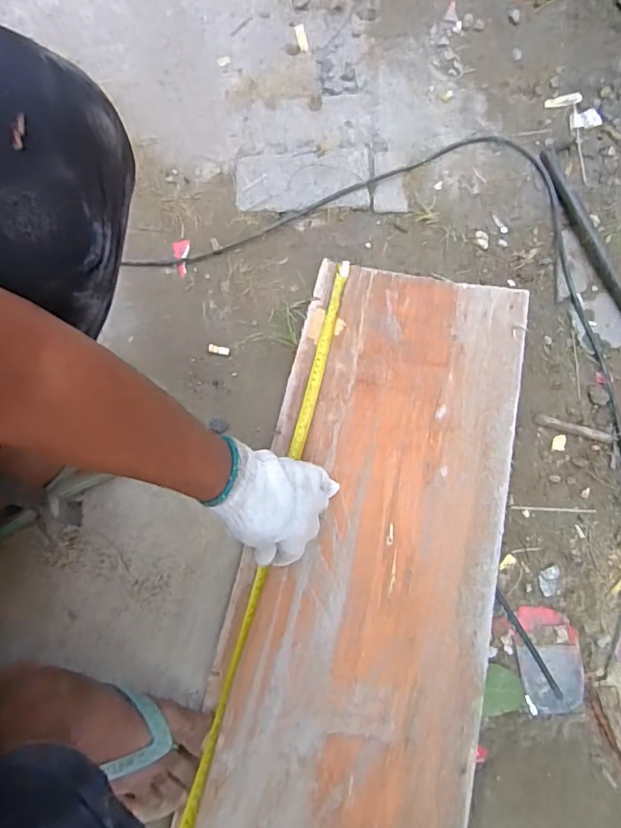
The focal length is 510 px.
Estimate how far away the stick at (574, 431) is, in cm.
69.3
